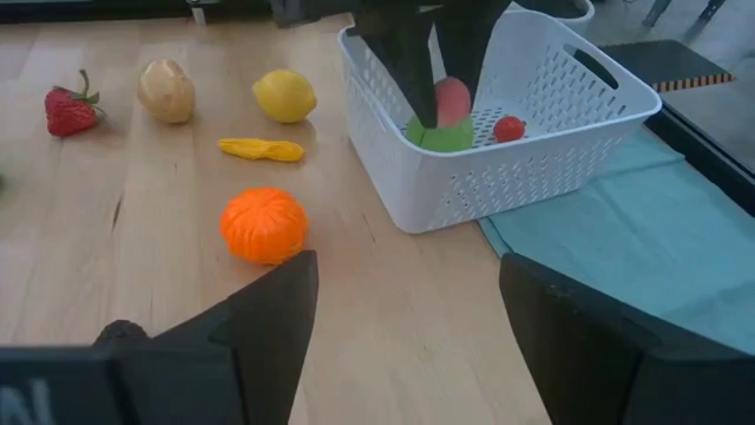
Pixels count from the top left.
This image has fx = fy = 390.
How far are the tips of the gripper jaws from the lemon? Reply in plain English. Roughly 9.7 in.
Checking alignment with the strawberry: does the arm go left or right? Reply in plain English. Should be left.
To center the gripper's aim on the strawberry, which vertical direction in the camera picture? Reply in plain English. That's a move up.
